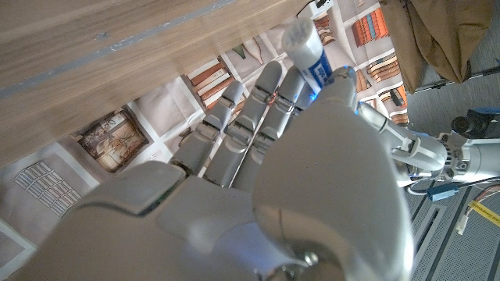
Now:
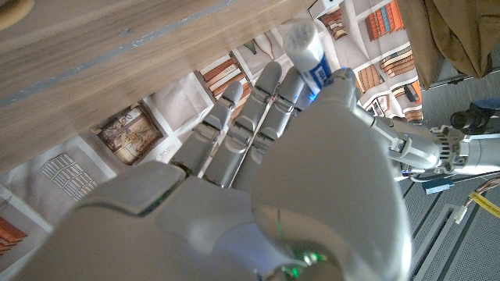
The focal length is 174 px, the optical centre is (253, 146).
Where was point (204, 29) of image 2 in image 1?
[188, 33]
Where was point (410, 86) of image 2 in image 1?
[396, 90]
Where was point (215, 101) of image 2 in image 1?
[204, 105]
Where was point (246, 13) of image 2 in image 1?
[232, 18]
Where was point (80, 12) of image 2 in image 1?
[47, 14]
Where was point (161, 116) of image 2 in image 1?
[146, 122]
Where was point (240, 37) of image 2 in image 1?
[228, 42]
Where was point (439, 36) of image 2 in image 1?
[422, 42]
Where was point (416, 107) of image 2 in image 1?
[402, 111]
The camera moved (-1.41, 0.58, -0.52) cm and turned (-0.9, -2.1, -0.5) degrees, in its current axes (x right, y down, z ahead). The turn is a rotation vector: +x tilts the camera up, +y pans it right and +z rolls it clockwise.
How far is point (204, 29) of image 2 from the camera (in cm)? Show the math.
Match in image 1: (188, 33)
Lens distortion: small, but non-square pixels can throw off triangulation
Estimated depth ≈ 35.2 cm
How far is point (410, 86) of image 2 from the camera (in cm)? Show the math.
Match in image 1: (396, 90)
Lens distortion: small
With the camera's turn undone = (396, 90) rotated by (0.9, 2.1, 0.5) degrees = (408, 86)
Disparity in x = 408 - 410 = -2 px, too small to triangulate
Estimated depth ≈ 84.2 cm
